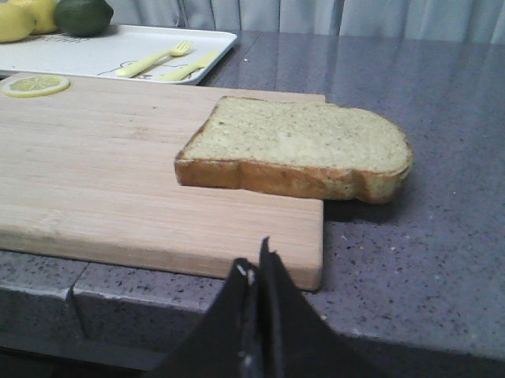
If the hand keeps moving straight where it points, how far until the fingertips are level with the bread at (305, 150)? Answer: 140 mm.
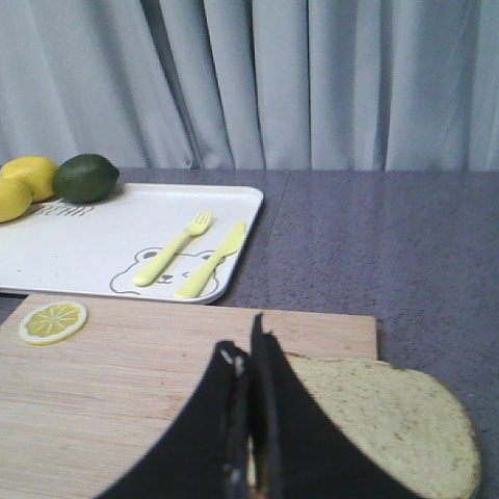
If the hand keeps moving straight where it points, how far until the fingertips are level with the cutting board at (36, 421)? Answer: 197 mm.
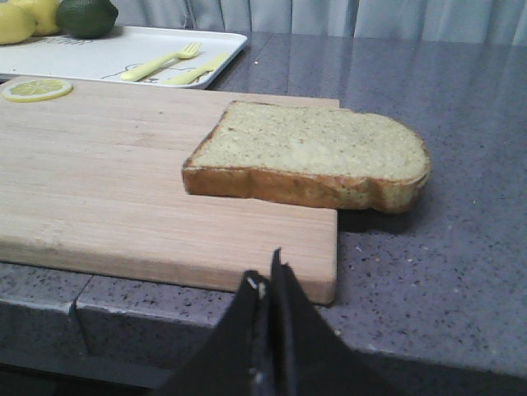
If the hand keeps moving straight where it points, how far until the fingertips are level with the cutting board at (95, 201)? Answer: 117 mm.
